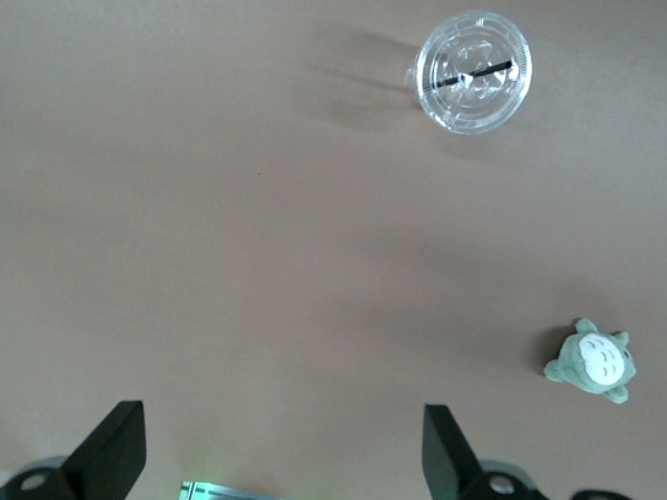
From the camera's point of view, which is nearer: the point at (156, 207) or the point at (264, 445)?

The point at (156, 207).

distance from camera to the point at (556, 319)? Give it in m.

0.627 metres.

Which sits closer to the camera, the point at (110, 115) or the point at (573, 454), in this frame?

The point at (110, 115).

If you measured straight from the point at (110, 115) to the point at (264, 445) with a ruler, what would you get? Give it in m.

0.472 metres.

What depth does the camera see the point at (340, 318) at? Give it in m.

0.609 metres.

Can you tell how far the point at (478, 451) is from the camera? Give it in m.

0.684 metres.

